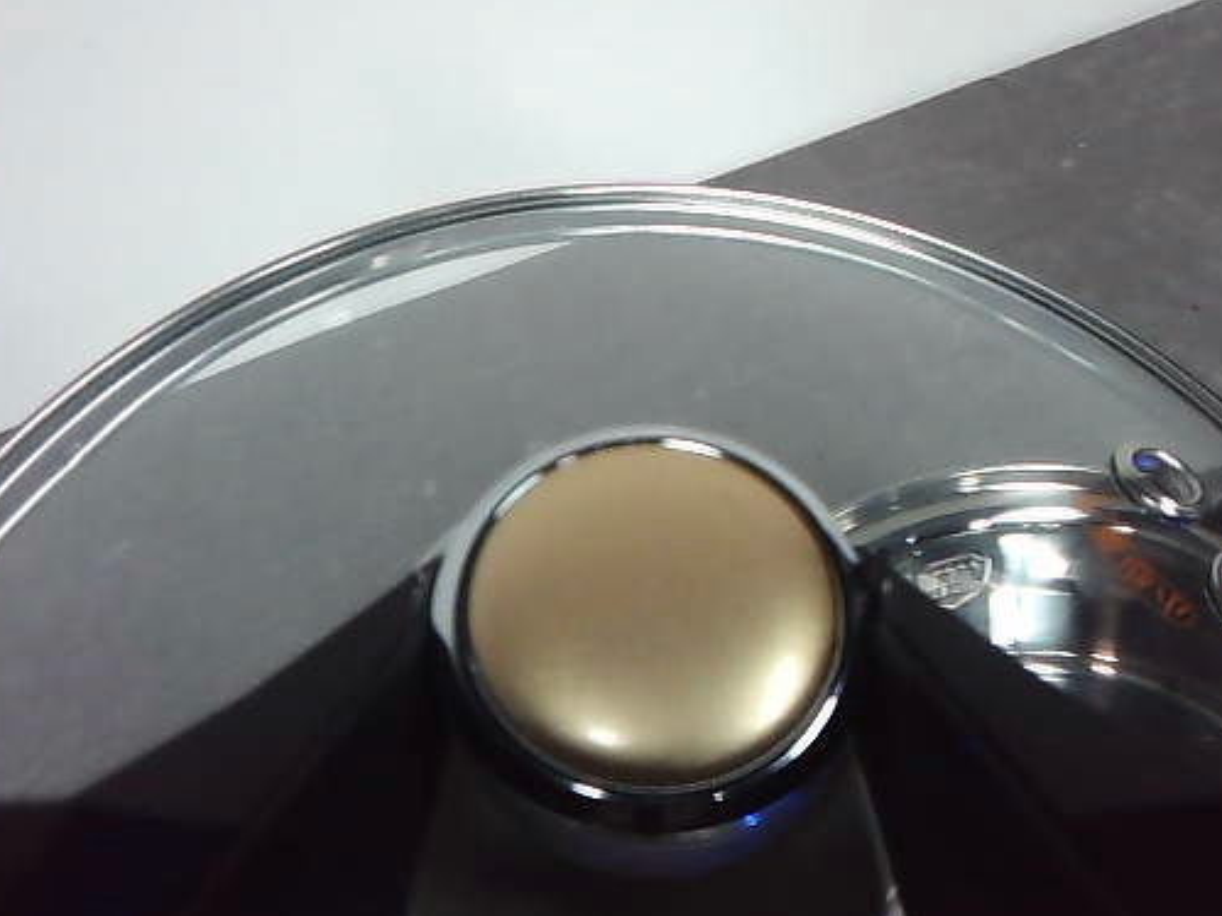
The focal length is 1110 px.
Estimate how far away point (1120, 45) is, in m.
0.865
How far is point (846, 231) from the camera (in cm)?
19.3
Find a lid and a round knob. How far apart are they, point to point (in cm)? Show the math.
Lid: pixel (160, 620), depth ≈ 17.2 cm
Round knob: pixel (650, 606), depth ≈ 10.3 cm
Gap in the image plane ≈ 7.7 cm
Depth gap = 17.2 − 10.3 = 6.9 cm
Straight-line distance = √(gap in the image plane² + depth gap²) = √(7.7² + 6.9²) = 10.3 cm
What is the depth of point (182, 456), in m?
0.178
